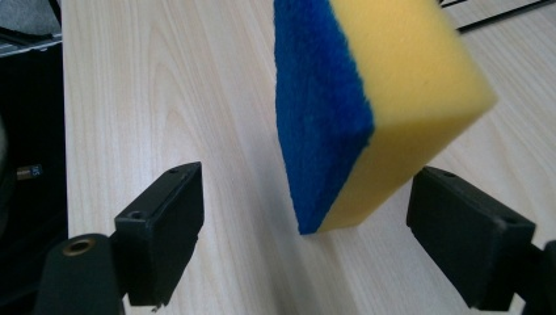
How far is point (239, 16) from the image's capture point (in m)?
0.224

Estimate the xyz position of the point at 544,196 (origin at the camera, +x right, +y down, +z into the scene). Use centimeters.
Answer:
(14.9, 2.2, 15.8)

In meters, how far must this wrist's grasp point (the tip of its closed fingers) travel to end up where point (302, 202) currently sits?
0.020

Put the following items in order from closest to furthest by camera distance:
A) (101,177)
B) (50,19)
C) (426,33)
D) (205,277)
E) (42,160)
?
(426,33) < (205,277) < (101,177) < (42,160) < (50,19)

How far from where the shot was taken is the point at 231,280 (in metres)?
0.146

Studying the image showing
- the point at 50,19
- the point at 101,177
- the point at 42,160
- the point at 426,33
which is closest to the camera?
the point at 426,33

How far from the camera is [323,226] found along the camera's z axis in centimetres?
13.8

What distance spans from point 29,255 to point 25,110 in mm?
158

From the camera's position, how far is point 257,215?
0.159 metres

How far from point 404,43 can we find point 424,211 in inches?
2.15

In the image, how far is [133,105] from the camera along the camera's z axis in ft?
0.632

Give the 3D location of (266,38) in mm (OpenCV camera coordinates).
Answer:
(-8, -89, 214)

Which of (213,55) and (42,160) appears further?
(42,160)

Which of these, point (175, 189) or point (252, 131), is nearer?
point (175, 189)

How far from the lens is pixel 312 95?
0.073 metres

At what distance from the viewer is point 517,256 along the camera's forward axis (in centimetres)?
6.5

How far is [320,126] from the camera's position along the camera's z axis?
71mm

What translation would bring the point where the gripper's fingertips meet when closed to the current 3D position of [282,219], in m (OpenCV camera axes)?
(-0.006, 0.028, 0.046)

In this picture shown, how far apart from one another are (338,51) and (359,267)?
120 mm

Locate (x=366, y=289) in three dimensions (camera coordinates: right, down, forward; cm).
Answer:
(4.5, 6.6, 14.2)

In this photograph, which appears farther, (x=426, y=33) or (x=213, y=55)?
(x=213, y=55)

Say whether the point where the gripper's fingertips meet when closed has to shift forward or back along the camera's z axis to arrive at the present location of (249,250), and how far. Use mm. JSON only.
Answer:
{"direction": "forward", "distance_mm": 40}

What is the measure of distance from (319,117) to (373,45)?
0.80 inches

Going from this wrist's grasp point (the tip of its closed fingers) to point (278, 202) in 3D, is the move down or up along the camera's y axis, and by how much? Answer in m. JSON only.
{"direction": "down", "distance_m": 0.019}

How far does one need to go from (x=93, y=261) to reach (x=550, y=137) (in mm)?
235

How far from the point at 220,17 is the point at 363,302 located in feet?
0.718

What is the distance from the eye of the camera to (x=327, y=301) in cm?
14.1
